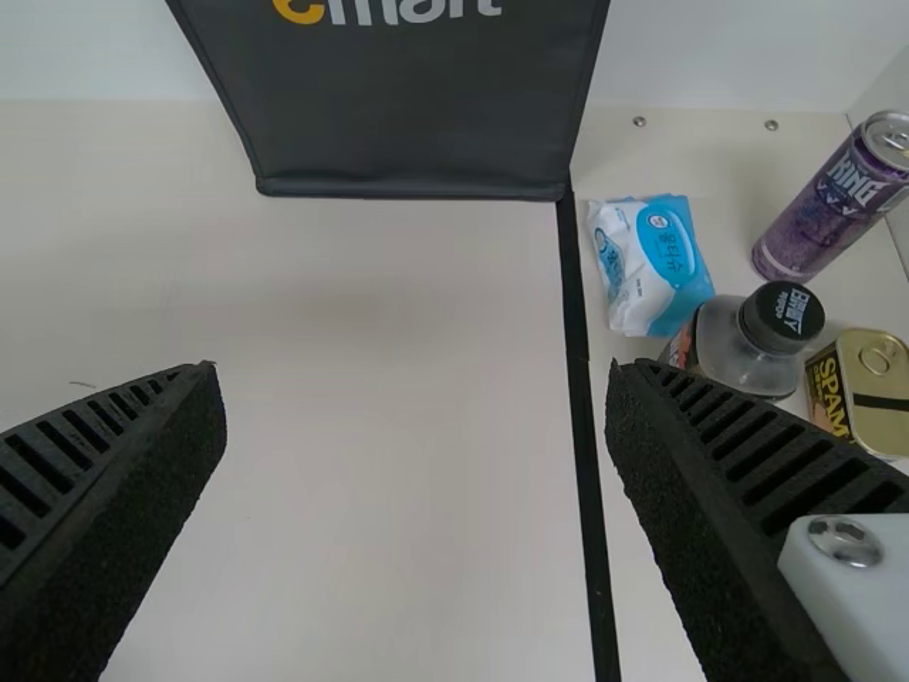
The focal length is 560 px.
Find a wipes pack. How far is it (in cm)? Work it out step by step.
Pixel: (655, 273)
Endpoints: (603, 274), (698, 254)
Apparent size = √((698 - 603)² + (274 - 254)²) = 97 px
Real size ≈ 8.0 cm
Distance = focal length × real size / apparent size = 560 × 8.0 / 97 = 46.2 cm
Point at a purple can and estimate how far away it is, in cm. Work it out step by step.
Pixel: (862, 181)
Endpoints: (815, 177), (869, 226)
Apparent size = √((869 - 815)² + (226 - 177)²) = 73 px
Real size ≈ 5.4 cm
Distance = focal length × real size / apparent size = 560 × 5.4 / 73 = 41.4 cm
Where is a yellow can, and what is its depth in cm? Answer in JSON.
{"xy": [859, 375], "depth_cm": 42.2}
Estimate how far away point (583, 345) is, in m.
0.48
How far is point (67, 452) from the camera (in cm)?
8.1
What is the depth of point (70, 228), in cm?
51.5
